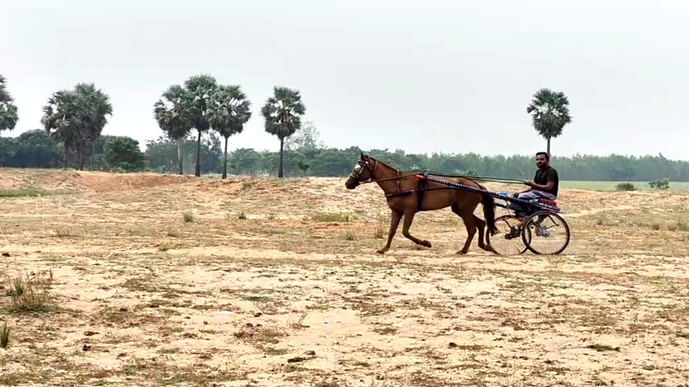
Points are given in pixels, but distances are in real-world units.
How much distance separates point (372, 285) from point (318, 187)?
24.9 metres

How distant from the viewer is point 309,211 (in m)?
29.5

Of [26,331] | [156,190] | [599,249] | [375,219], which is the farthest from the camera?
[156,190]

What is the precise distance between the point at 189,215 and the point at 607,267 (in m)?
14.5

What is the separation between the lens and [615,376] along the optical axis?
19.1 ft

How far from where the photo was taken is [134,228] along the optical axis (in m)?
20.0

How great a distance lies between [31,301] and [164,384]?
2987 millimetres

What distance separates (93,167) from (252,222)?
51061 millimetres

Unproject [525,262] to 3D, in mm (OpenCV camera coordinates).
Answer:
(3181, 1224, 13164)

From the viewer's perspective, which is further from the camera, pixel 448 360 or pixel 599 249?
pixel 599 249

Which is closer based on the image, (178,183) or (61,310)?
(61,310)

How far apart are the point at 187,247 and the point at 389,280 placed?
5.50 meters

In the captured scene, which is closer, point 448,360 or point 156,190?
point 448,360

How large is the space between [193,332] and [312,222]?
17973mm

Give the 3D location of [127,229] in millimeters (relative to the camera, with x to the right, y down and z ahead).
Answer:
(-5691, 935, 19625)

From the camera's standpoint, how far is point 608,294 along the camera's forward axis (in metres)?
9.59

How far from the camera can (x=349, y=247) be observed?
15.6 metres

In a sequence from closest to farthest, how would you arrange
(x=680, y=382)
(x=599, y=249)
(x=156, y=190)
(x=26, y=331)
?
(x=680, y=382) → (x=26, y=331) → (x=599, y=249) → (x=156, y=190)

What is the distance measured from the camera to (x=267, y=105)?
6397 cm

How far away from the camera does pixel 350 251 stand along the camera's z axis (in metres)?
14.8

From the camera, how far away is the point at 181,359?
6258mm

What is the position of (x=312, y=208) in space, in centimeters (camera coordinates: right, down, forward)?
(-132, 61, 3041)

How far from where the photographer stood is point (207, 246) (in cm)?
1478
